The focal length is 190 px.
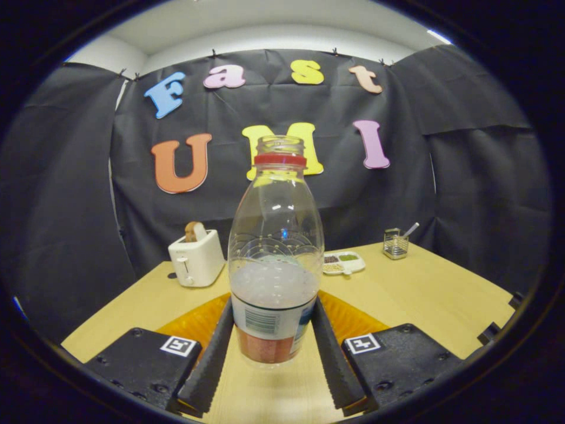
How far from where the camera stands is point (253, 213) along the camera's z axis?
100 mm

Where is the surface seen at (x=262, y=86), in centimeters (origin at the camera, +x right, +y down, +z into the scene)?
(-7.6, -64.9, 69.1)

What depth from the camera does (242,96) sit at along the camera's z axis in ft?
2.30

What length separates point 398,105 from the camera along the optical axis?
26.62 inches

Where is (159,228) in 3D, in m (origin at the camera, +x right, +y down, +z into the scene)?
(-0.568, 0.081, 0.759)

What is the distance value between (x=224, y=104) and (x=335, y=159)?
0.56m

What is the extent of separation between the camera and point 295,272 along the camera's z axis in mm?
98

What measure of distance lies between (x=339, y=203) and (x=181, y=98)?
0.93 meters

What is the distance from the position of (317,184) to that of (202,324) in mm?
722

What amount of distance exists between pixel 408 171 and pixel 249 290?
89.8cm

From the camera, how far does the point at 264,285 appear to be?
0.311ft

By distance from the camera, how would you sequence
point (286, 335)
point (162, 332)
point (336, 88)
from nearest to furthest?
1. point (162, 332)
2. point (286, 335)
3. point (336, 88)

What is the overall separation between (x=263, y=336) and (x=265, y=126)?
80.6 cm

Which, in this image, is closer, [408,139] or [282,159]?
[282,159]

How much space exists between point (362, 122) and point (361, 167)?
0.794ft

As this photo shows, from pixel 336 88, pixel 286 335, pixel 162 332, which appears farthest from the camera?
pixel 336 88

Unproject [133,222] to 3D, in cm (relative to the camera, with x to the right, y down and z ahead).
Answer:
(-71.5, 4.9, 72.5)

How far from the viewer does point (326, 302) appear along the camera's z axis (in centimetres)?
11.7

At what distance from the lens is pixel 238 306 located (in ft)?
0.33

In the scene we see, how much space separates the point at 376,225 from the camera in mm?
767

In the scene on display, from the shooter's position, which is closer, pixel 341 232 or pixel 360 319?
pixel 360 319

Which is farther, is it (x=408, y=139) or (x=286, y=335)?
(x=408, y=139)

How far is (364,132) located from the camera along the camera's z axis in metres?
0.72
